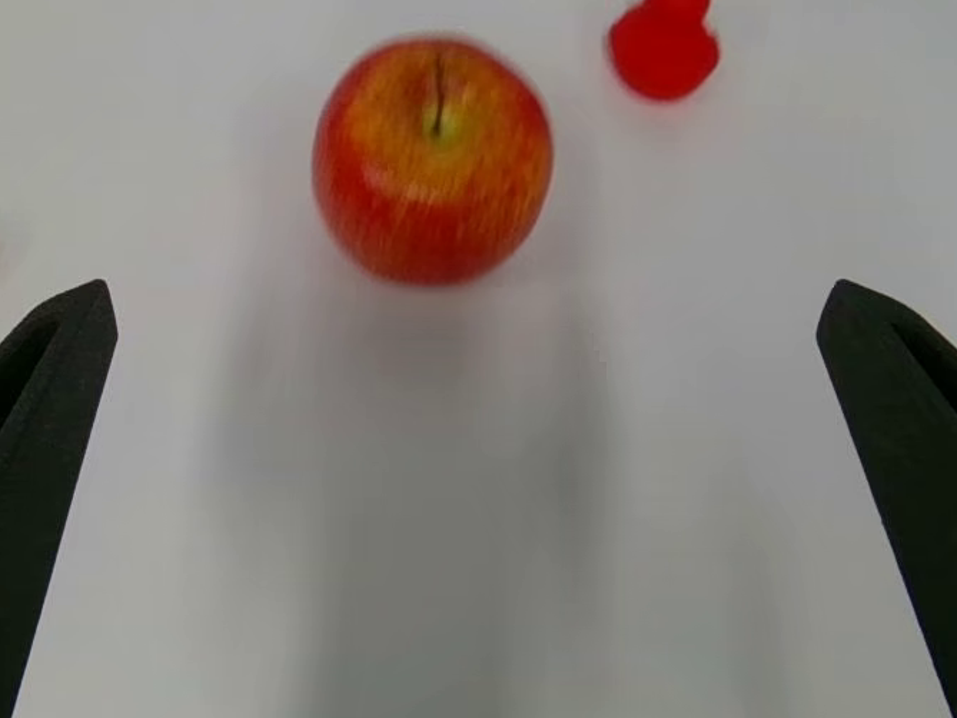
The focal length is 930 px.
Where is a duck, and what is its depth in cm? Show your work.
Pixel: (663, 45)
Edge pixels: (635, 4), (711, 71)
Size in pixels = sqrt((711 - 635)**2 + (71 - 4)**2) = 101 px
Real size ~ 4.1 cm
Distance from the camera = focal length * real size / size in pixels = 930 * 4.1 / 101 = 37.8 cm
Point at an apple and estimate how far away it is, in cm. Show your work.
Pixel: (432, 159)
Edge pixels: (433, 37), (433, 285)
Size in pixels = 285 - 37 = 248 px
Real size ~ 7.9 cm
Distance from the camera = focal length * real size / size in pixels = 930 * 7.9 / 248 = 29.6 cm
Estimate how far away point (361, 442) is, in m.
0.305
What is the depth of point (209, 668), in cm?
26.6
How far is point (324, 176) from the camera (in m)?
0.300
